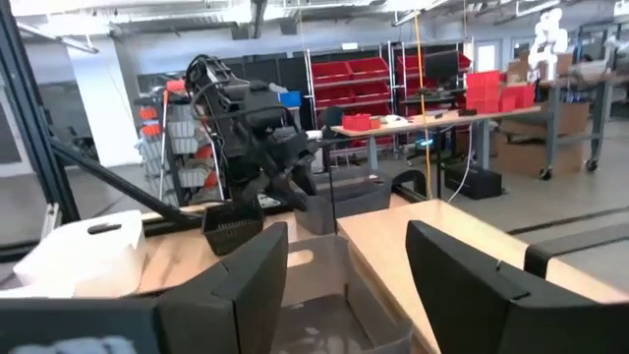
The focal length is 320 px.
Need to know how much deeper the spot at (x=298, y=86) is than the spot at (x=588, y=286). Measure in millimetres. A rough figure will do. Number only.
3360

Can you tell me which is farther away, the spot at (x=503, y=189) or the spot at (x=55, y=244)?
spot at (x=503, y=189)

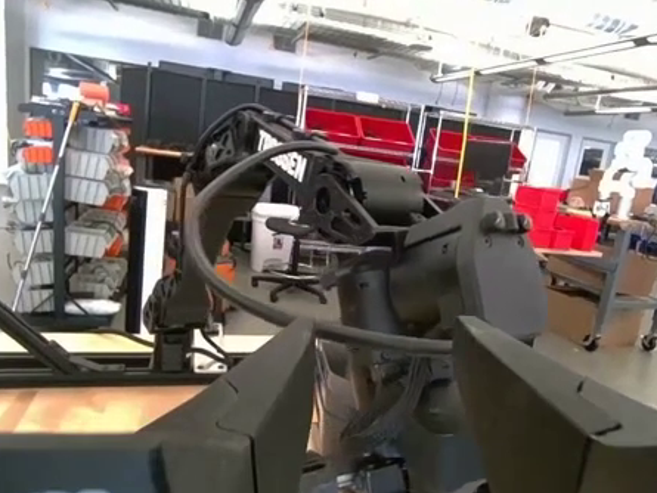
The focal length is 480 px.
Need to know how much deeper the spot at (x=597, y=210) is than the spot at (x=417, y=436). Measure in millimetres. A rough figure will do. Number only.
2668

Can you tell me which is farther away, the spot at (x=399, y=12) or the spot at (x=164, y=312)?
spot at (x=399, y=12)

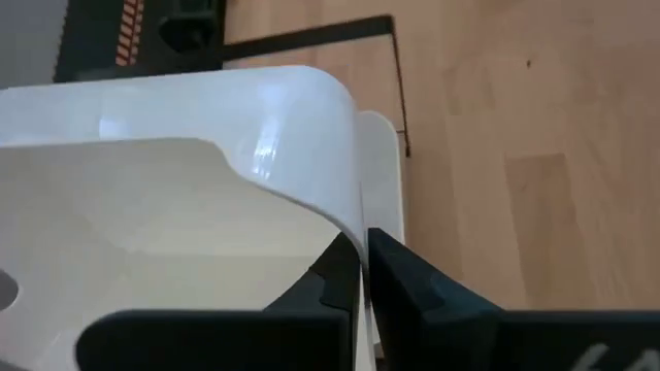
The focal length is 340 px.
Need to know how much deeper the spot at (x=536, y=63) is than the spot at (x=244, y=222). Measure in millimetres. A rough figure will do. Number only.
143

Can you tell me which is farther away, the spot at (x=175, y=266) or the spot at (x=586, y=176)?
spot at (x=586, y=176)

